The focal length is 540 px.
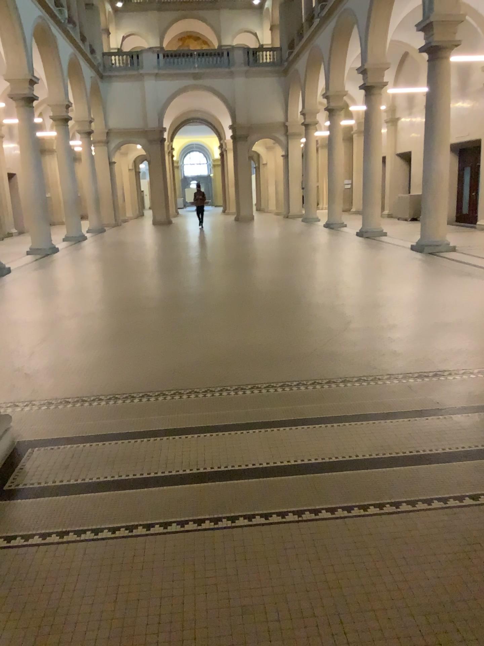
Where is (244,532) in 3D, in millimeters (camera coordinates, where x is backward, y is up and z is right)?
(-2422, -978, 16)

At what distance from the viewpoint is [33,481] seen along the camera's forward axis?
2957 mm

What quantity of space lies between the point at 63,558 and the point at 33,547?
0.60 ft

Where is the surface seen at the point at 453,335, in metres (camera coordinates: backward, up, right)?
(-4.95, -0.18, 1.97)

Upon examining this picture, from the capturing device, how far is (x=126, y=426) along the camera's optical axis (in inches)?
143

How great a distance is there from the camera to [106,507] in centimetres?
268

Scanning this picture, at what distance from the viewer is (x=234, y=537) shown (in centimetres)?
240

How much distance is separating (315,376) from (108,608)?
2.65 meters

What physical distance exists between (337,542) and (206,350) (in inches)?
111

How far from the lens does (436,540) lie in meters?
2.33

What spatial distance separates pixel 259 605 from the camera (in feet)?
6.57

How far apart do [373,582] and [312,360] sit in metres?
2.63

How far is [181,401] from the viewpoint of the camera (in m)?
4.02

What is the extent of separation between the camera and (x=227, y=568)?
2.23 metres

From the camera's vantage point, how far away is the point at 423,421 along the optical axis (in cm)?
349

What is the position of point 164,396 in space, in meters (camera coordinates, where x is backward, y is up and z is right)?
(-4.12, -0.62, -0.59)

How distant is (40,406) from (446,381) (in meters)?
3.10
